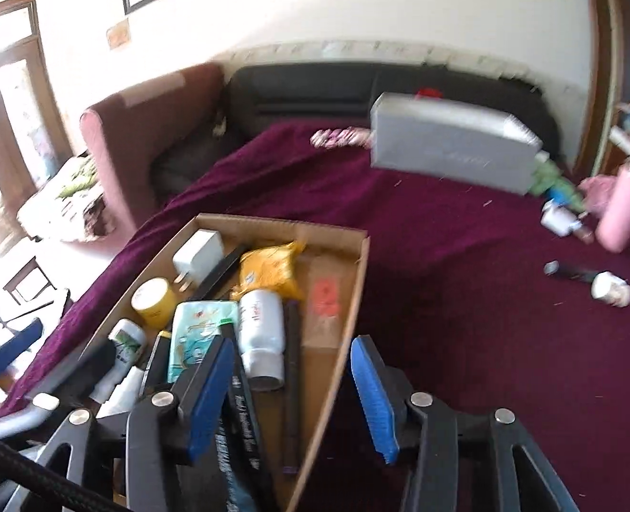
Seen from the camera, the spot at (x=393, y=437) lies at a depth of seven centimetres.
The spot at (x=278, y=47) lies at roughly one hundred thirty-eight centimetres from the camera.
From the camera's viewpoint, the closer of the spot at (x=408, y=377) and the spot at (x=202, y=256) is the spot at (x=408, y=377).
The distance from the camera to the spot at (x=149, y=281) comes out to twenty-four centimetres.
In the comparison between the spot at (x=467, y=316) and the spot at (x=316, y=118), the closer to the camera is the spot at (x=467, y=316).
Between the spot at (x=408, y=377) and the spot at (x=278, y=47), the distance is one hundred seventy-seven centimetres.
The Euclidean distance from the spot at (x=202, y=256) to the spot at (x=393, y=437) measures twenty-four centimetres.
